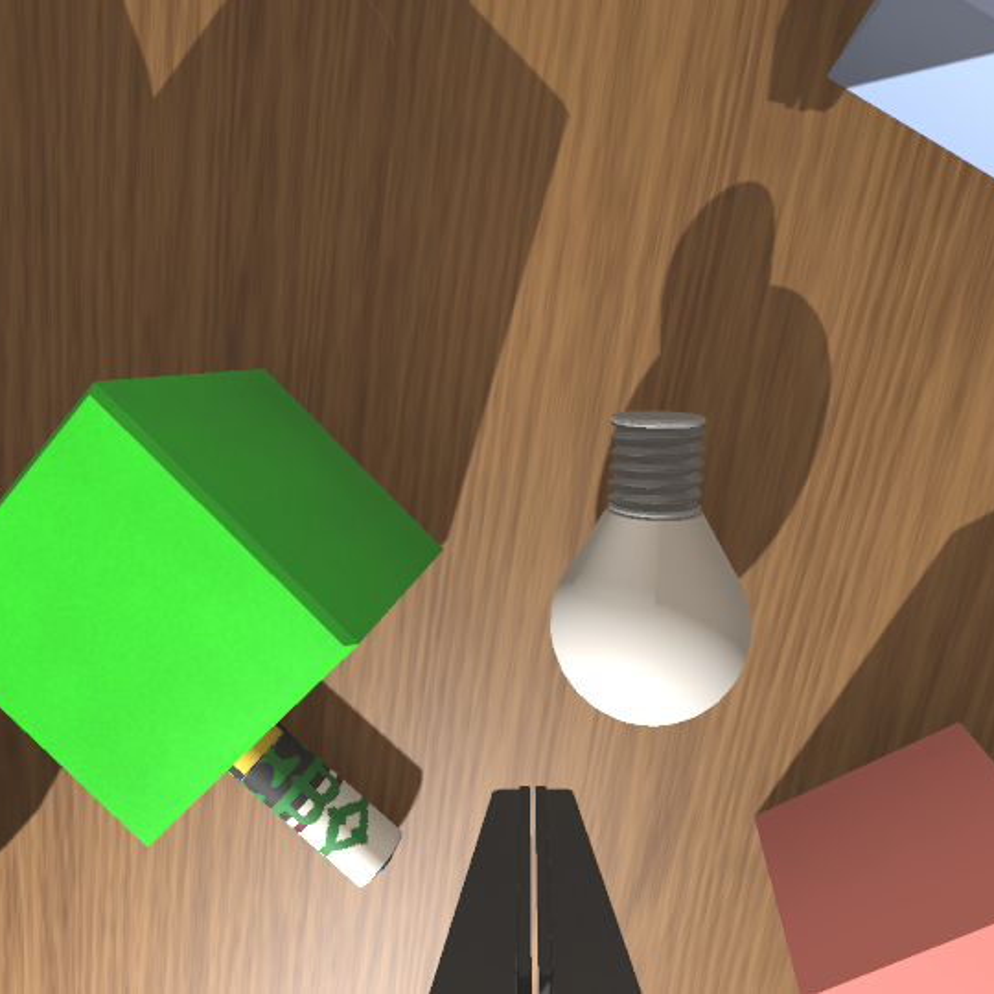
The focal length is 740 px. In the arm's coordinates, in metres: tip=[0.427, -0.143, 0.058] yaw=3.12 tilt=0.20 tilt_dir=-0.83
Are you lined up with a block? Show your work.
Block: at (939, 884)
Going straight down, the gripper lands at: (561, 668)
Gap right in the image ≈ 0.064 m
Gap up in the image ≈ -0.029 m
Image right, in the arm's axes = (cos(yaw), sin(yaw)) = (cos(3.12), sin(3.12)) = (-1.000, 0.022)
Image up, in the arm's axes = (-sin(yaw), cos(yaw)) = (-0.022, -1.000)
Move = gap right × image right + gap up × image up = 0.064 × (-1.000, 0.022) + (-0.029) × (-0.022, -1.000) = (-0.063, 0.030) m
Target = tip + move = (0.427, -0.143) + (-0.063, 0.030) = (0.364, -0.113) m
Distance to move = √((-0.063)² + 0.030²) = 0.070 m
Lined up (within 0.02 m)? 0.070 ≥ 0.02, so no
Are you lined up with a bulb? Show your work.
Bulb: at (652, 586)
Going straight down, the gripper lands at: (561, 668)
Gap right in the image ≈ 0.016 m
Gap up in the image ≈ 0.019 m
Image right, in the arm's axes = (cos(yaw), sin(yaw)) = (cos(3.12), sin(3.12)) = (-1.000, 0.022)
Image up, in the arm's axes = (-sin(yaw), cos(yaw)) = (-0.022, -1.000)
Move = gap right × image right + gap up × image up = 0.016 × (-1.000, 0.022) + 0.019 × (-0.022, -1.000) = (-0.016, -0.019) m
Target = tip + move = (0.427, -0.143) + (-0.016, -0.019) = (0.411, -0.162) m
Distance to move = √((-0.016)² + (-0.019)²) = 0.025 m
Lined up (within 0.02 m)? 0.025 ≥ 0.02, so no
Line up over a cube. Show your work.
Cube: at (172, 582)
Going straight down, the gripper lands at: (561, 668)
Gap right in the image ≈ -0.056 m
Gap up in the image ≈ 0.025 m
Image right, in the arm's axes = (cos(yaw), sin(yaw)) = (cos(3.12), sin(3.12)) = (-1.000, 0.022)
Image up, in the arm's axes = (-sin(yaw), cos(yaw)) = (-0.022, -1.000)
Move = gap right × image right + gap up × image up = -0.056 × (-1.000, 0.022) + 0.025 × (-0.022, -1.000) = (0.055, -0.026) m
Target = tip + move = (0.427, -0.143) + (0.055, -0.026) = (0.482, -0.169) m
Distance to move = √(0.055² + (-0.026)²) = 0.061 m
Lined up before moving (within 0.02 m)? 0.061 ≥ 0.02, so no
